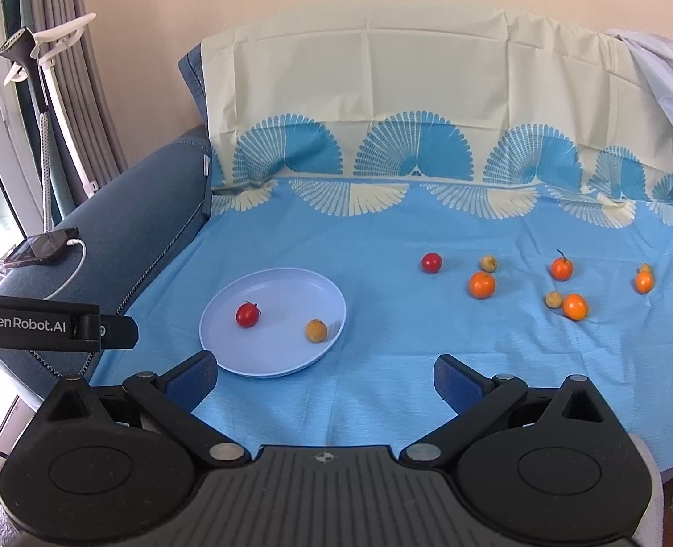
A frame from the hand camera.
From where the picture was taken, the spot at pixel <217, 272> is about 53.7 centimeters away.
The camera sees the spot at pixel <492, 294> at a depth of 44.3 centimeters.
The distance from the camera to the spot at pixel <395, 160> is 70.5 centimeters.
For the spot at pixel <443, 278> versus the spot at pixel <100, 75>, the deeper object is the spot at pixel <100, 75>.
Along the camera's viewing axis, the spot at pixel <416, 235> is 57.0 centimeters out.
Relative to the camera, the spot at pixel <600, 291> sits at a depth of 41.0 centimeters.
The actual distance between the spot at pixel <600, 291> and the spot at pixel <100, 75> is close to 146.0 centimeters.
